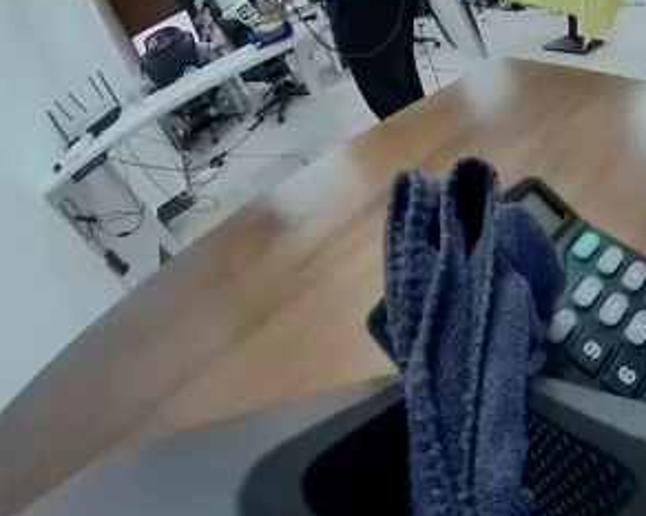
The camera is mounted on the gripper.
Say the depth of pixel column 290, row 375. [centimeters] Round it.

I'd say 21 centimeters.

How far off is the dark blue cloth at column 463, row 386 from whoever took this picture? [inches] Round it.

Depth: 3 inches.

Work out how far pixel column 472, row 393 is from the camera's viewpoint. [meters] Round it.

Roughly 0.08 meters from the viewpoint.

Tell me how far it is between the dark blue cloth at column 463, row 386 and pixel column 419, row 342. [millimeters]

Looks like 16 millimeters.

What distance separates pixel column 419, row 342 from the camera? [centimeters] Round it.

It's 8 centimeters away.

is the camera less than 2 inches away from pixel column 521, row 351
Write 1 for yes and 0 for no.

0

